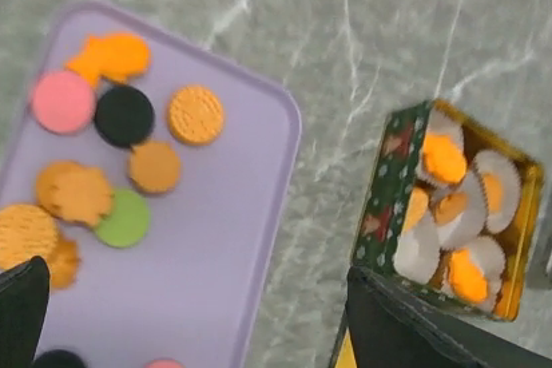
Can you tell if the pink cookie at (64,99) is to the right of your hand?
=> Nope.
Image question: is the orange cookie at (154,162) up or down from the pink cookie at (64,99)?
=> down
To head to the lilac rectangular plastic tray at (174,296), should the pink cookie at (64,99) move down or up in the image?
=> down
Locate the pink cookie at (64,99) first; is the lilac rectangular plastic tray at (174,296) on its left or right side in the image?
=> right
In the camera view, which way is the orange cookie at (154,162) from the pink cookie at (64,99): left or right?
=> right
